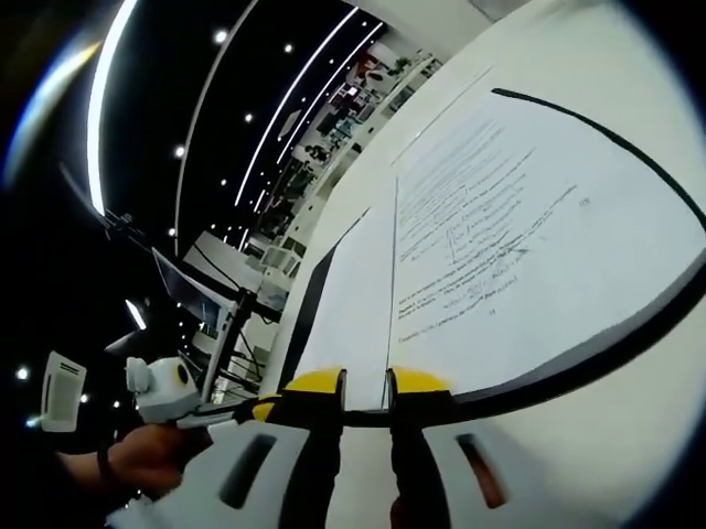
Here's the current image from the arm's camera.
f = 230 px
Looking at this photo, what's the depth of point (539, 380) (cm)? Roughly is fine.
Roughly 6 cm.
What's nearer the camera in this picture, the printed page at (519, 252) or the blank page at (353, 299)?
The printed page, it seems.
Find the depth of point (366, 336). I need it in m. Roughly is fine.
Estimated at 0.18 m.
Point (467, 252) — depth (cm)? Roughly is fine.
That's 13 cm.
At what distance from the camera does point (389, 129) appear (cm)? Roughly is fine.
Around 68 cm.
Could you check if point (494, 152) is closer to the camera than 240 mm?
yes
